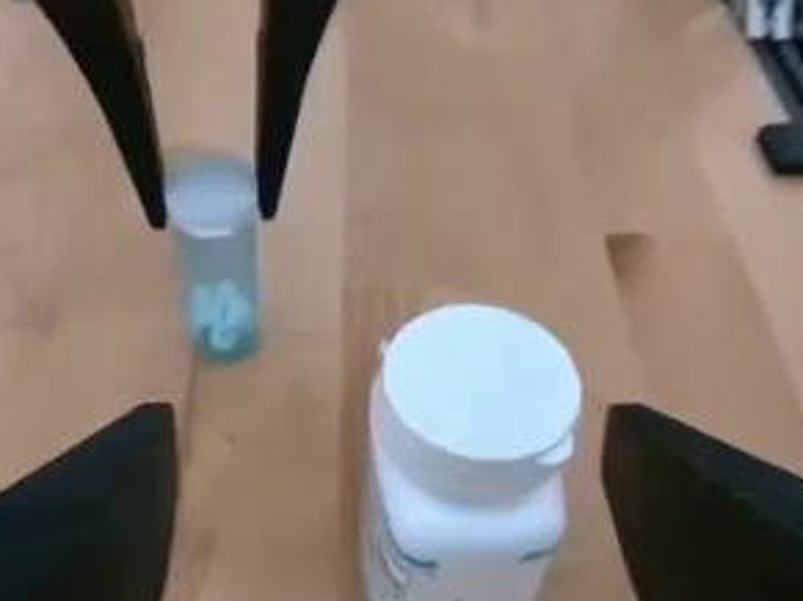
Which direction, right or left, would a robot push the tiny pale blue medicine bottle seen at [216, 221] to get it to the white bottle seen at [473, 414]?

right

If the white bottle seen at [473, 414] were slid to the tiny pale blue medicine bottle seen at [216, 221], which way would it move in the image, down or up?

up

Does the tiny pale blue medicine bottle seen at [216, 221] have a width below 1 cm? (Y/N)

N

